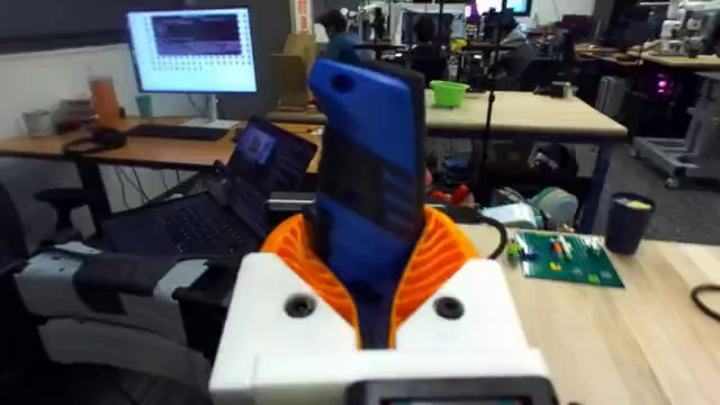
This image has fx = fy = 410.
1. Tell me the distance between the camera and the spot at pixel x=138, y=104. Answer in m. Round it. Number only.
2.0
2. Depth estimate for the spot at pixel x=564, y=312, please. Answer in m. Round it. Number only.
0.7
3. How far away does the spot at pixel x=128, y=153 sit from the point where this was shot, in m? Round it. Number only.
1.5
